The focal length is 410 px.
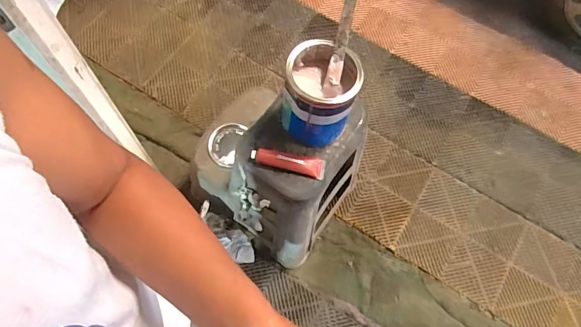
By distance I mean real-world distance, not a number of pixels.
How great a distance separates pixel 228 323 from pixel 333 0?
181.5cm

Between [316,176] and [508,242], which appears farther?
[508,242]

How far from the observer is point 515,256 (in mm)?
1527

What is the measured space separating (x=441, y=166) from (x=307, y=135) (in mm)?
869

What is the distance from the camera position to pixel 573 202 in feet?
5.282

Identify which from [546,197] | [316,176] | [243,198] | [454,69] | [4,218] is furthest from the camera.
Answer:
[454,69]

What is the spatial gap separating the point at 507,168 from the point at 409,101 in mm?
478

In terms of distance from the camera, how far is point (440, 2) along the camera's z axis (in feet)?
6.616

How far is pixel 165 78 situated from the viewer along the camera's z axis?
5.722ft

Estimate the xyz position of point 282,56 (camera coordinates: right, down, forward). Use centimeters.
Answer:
(-3.4, -46.4, 179.3)

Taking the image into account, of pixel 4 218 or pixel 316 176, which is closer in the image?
pixel 4 218

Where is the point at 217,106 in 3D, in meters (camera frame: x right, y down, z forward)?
(-0.293, -0.227, 1.658)

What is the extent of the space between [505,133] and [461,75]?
0.319m

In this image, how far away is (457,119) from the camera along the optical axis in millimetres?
1749

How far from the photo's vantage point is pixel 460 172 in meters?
1.668

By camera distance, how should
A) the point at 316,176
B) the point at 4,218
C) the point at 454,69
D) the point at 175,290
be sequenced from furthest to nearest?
the point at 454,69, the point at 316,176, the point at 175,290, the point at 4,218

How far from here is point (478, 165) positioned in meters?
1.678

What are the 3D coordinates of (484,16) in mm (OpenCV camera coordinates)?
(969, -734, 2062)

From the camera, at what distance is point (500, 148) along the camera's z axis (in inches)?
67.07

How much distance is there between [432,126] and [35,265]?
167.7 centimetres

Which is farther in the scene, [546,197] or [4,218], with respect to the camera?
[546,197]

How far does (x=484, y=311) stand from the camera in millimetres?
1450

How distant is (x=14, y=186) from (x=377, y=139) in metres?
1.535
